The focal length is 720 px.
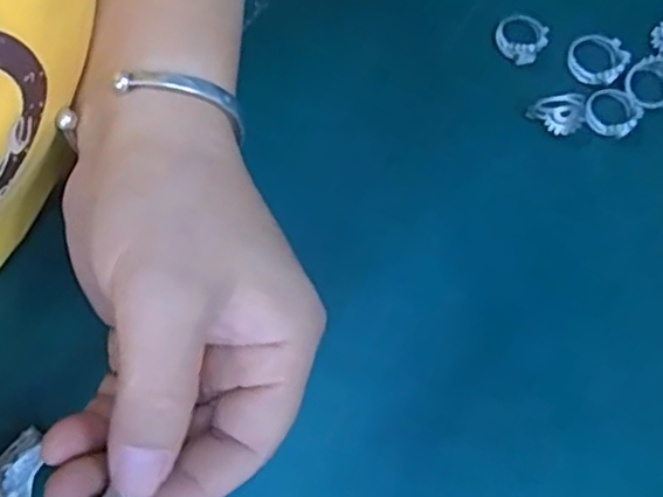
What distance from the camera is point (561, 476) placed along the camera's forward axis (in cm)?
29.4

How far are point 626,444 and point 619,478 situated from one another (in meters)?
0.01

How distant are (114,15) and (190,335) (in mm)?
98

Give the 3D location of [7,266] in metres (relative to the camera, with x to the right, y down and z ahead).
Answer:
(-0.133, 0.007, 0.280)

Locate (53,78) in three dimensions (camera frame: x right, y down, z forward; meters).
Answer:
(-0.080, -0.049, 0.199)

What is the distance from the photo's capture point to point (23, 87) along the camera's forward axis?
189mm

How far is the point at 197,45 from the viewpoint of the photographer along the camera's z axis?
20.7 cm

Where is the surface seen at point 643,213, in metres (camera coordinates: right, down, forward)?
(0.130, -0.014, 0.321)

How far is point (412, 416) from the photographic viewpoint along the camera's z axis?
0.29 meters

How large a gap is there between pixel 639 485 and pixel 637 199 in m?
0.12

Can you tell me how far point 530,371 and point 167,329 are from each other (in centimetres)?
17.9

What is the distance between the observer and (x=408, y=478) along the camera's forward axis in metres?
0.29

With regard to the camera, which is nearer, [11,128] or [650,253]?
[11,128]

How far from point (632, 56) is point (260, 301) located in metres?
0.22

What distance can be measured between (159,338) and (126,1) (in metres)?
0.10

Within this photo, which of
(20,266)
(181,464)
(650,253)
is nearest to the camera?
(181,464)

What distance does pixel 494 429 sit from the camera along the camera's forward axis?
0.29 metres

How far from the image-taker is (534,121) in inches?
12.70

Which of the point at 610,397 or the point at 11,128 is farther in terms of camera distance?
the point at 610,397

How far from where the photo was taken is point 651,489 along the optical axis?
0.30 m

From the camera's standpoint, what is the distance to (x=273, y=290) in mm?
190

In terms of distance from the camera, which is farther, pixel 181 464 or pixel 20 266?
pixel 20 266

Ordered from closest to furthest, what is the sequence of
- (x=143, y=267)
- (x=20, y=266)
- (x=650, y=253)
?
(x=143, y=267)
(x=20, y=266)
(x=650, y=253)
